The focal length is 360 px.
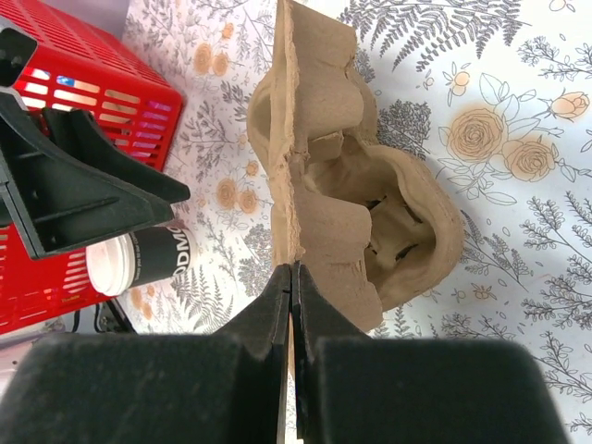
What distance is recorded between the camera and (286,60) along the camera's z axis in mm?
172

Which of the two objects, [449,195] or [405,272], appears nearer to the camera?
[405,272]

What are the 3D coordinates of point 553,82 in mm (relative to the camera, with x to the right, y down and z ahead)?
(167, -93, 233)

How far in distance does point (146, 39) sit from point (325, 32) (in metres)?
0.490

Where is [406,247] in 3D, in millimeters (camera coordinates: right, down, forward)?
(83, 16, 274)

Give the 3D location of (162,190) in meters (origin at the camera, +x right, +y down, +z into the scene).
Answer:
(-0.123, -0.033, 0.333)

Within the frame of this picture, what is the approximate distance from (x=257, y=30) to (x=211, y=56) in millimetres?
84

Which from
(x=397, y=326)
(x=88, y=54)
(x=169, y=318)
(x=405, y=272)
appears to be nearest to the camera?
(x=405, y=272)

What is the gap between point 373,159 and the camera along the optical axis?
247 millimetres

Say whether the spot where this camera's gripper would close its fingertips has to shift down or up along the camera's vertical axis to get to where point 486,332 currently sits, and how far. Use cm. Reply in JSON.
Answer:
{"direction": "down", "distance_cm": 6.0}

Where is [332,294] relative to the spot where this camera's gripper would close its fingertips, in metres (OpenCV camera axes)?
(0.018, 0.012, 0.014)

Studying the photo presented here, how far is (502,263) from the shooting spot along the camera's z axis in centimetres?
25.8

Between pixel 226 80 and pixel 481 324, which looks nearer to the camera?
pixel 481 324

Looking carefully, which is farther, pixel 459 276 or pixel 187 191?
pixel 187 191

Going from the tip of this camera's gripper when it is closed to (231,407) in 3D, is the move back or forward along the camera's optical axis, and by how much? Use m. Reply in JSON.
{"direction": "back", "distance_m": 0.114}

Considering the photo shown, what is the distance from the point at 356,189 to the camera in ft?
0.901

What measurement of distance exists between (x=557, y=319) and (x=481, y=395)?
0.871ft

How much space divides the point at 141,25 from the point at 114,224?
1.537 feet

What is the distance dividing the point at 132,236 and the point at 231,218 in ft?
0.385

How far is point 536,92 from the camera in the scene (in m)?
0.240

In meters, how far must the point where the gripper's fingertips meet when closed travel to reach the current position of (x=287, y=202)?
0.030

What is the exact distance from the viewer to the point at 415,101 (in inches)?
11.51

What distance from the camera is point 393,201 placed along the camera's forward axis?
10.94 inches

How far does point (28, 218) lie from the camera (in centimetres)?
21.5

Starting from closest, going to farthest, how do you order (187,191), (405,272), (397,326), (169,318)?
(405,272) < (397,326) < (187,191) < (169,318)

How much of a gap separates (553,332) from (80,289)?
605mm

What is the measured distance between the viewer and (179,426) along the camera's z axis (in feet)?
0.095
